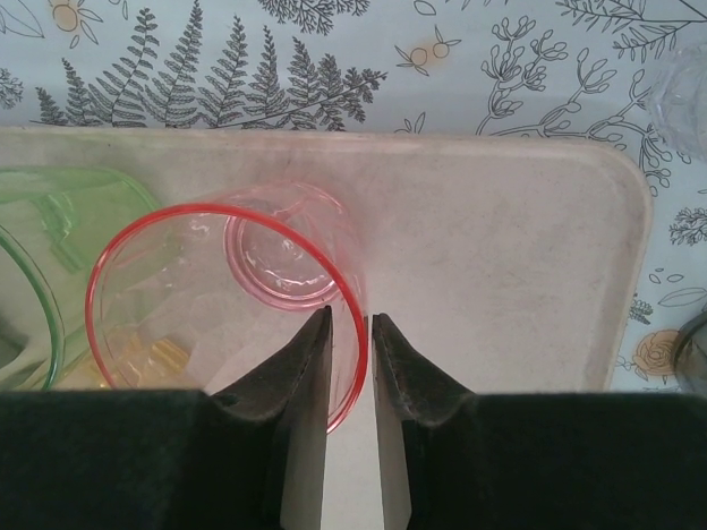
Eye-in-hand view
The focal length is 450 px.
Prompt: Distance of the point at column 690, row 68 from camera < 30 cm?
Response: Yes.

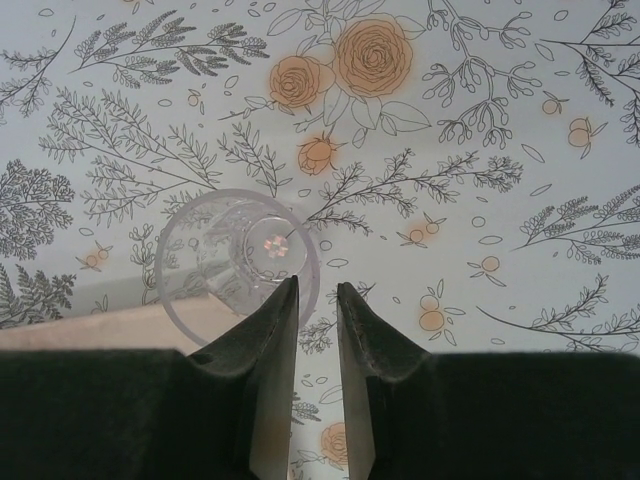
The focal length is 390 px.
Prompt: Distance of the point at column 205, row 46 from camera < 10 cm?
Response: No.

